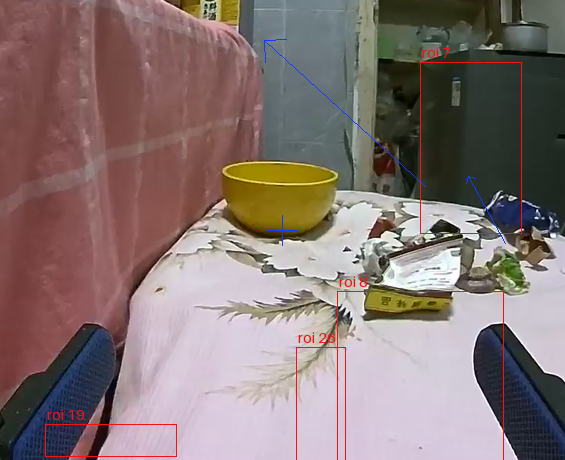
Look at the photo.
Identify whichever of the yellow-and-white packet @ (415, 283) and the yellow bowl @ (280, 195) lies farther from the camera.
the yellow bowl

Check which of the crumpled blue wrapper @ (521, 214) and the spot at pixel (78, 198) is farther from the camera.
the crumpled blue wrapper @ (521, 214)

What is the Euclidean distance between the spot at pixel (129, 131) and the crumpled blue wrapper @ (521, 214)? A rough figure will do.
0.41 m

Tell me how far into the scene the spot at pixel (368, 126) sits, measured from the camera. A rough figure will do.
0.92 m

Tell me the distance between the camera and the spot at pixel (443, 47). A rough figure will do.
1.98 m

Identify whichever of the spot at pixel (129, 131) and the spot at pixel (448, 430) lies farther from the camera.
the spot at pixel (129, 131)

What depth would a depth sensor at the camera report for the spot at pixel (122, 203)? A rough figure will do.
0.32 m

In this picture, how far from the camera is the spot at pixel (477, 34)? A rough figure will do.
1.96 m

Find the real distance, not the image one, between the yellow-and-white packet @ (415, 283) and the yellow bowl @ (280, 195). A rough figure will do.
0.21 m

